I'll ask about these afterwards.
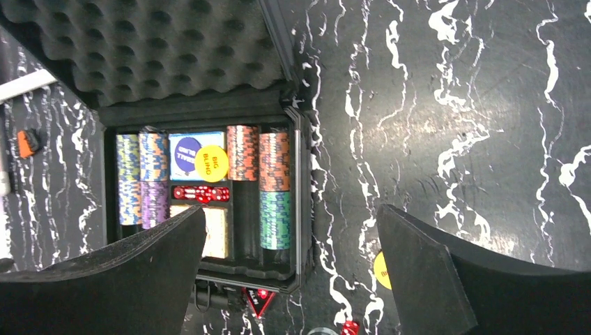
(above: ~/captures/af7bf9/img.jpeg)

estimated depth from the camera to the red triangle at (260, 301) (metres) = 0.411
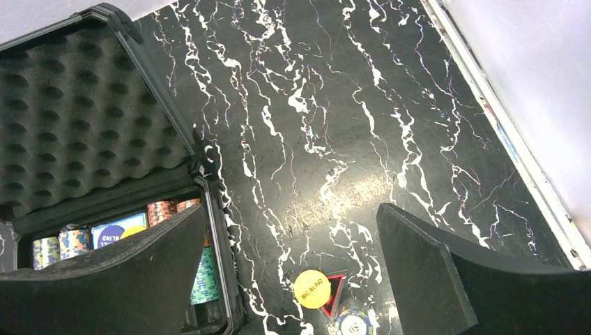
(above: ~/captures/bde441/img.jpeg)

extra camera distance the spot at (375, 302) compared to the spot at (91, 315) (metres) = 0.325
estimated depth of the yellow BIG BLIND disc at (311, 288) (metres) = 0.395
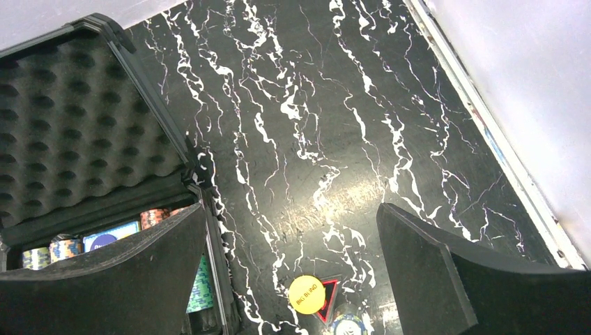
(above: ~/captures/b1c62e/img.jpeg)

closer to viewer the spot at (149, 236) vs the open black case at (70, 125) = spot at (149, 236)
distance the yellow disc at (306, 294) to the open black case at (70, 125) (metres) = 0.370
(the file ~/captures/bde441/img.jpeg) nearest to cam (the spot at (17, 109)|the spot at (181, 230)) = spot at (181, 230)
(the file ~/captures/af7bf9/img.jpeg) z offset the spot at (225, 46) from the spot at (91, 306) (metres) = 0.248
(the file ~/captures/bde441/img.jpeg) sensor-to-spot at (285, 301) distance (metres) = 0.410
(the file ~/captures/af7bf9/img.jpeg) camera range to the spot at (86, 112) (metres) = 0.532
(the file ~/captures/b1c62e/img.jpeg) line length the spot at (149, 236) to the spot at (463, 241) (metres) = 0.100
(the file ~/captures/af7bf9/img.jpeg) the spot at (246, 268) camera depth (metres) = 0.381
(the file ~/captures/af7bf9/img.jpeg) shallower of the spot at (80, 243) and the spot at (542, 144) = spot at (542, 144)
